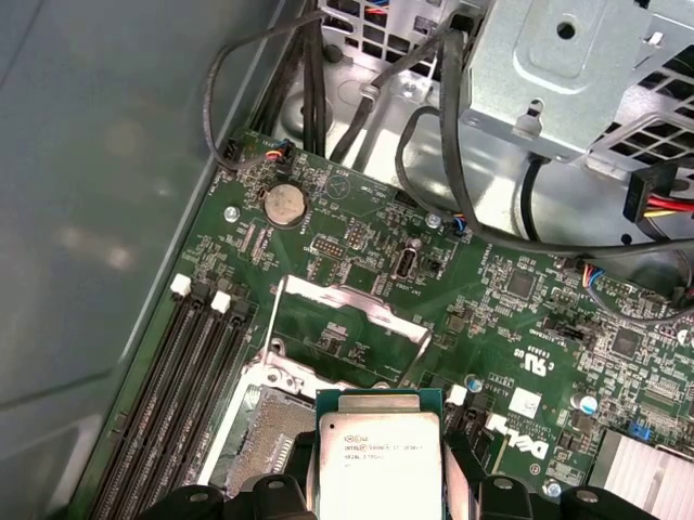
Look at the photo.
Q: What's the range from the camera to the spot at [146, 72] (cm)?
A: Its depth is about 14.0 cm.
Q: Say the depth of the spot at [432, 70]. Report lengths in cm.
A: The camera is 21.6 cm from the spot at [432, 70].
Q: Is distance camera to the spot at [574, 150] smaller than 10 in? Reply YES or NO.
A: YES
